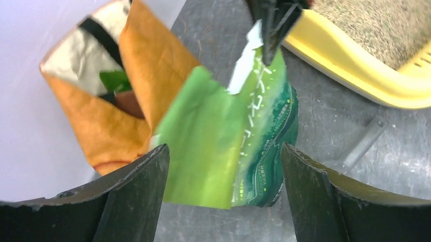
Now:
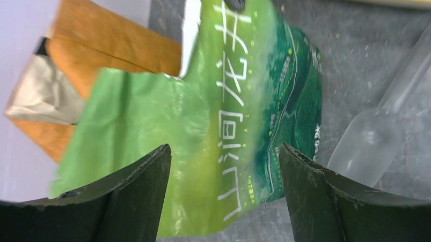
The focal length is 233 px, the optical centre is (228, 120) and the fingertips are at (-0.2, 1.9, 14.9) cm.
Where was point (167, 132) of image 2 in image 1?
[213, 126]
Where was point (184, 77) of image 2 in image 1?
[236, 94]
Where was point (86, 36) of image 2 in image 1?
[146, 35]
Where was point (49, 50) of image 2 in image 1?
[120, 35]
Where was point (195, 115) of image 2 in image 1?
[233, 122]
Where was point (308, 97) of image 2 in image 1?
[289, 137]
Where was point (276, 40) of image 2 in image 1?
[282, 91]
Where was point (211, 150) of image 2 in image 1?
[236, 150]
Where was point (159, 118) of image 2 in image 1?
[213, 115]
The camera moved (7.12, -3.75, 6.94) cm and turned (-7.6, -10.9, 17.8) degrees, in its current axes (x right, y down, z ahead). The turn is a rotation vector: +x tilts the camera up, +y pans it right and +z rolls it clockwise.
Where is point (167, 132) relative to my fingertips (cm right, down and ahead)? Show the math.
Match in image 1: (213, 126)
Lens distortion: small
Without the rotation = (213, 126) rotated by (7.6, 10.9, -17.8) degrees = (255, 93)
Parallax in x = 255 − 167 = 88 px
Pixels from centre = 255 − 228 = 27 px
Depth = (focal length × move right − pixels from centre × move ahead) ÷ parallax = (233 × 7.12 − 27 × 6.94) ÷ 88 = (1658.96 − 187.38) ÷ 88 = 1471.58 ÷ 88 = 16.7 cm
Right of the camera = (x − centre x) × depth ÷ focal length = (167 − 228) × 16.7 ÷ 233 = -4.4 cm
Down from the camera = (y − centre y) × depth ÷ focal length = (132 − 120) × 16.7 ÷ 233 = 0.9 cm
From the fingertips = (right, down, depth) − fingertips = (-4.4, 0.9, 16.7) − (-0.2, 1.9, 14.9) = (-4.2, -1.0, 1.8) cm
Is that point where the fingertips would close? no
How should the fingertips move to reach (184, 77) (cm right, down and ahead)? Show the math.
Match in image 1: (236, 94)
Lens distortion: small
Without the rotation = (236, 94) rotated by (7.6, 10.9, -17.8) degrees = (268, 53)
Parallax in x = 268 − 184 = 84 px
Pixels from centre = 268 − 228 = 40 px
Depth = (focal length × move right − pixels from centre × move ahead) ÷ parallax = (233 × 7.12 − 40 × 6.94) ÷ 84 = (1658.96 − 277.6) ÷ 84 = 1381.36 ÷ 84 = 16.4 cm
Right of the camera = (x − centre x) × depth ÷ focal length = (184 − 228) × 16.4 ÷ 233 = -3.1 cm
Down from the camera = (y − centre y) × depth ÷ focal length = (77 − 120) × 16.4 ÷ 233 = -3.0 cm
From the fingertips = (right, down, depth) − fingertips = (-3.1, -3.0, 16.4) − (-0.2, 1.9, 14.9) = (-2.9, -4.9, 1.5) cm
Is that point where the fingertips would close? no
